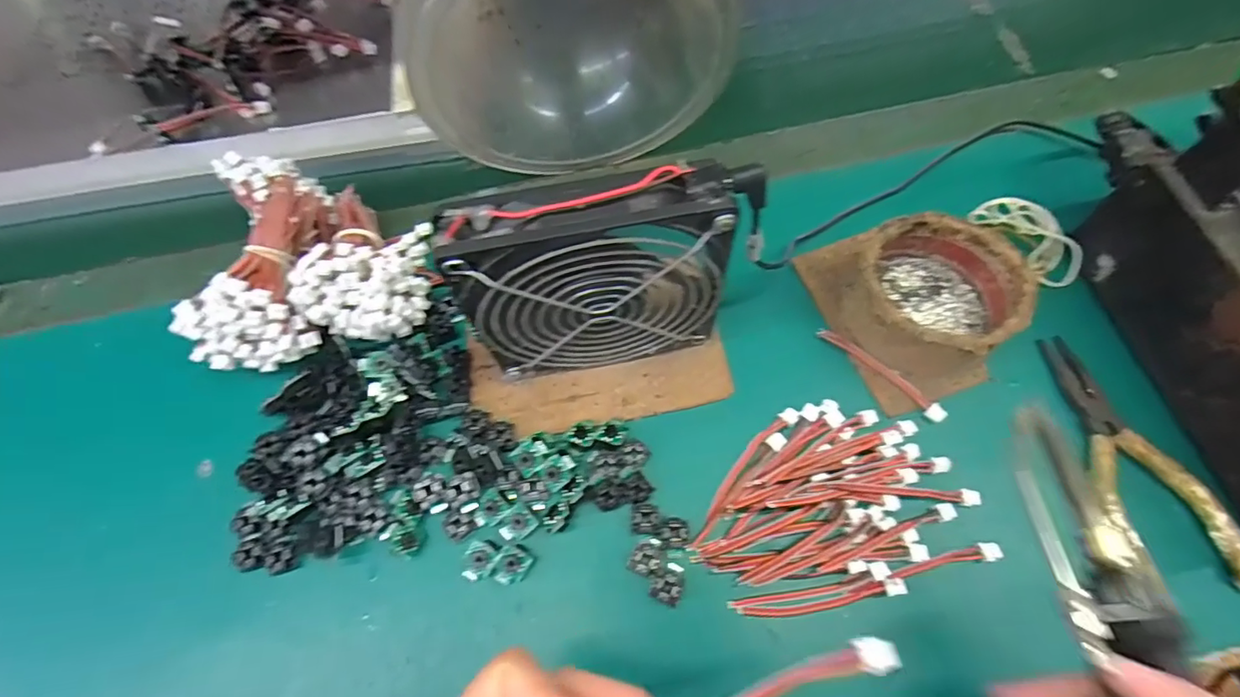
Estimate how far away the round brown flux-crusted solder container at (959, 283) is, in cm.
29.7
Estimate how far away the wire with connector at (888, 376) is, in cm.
29.7
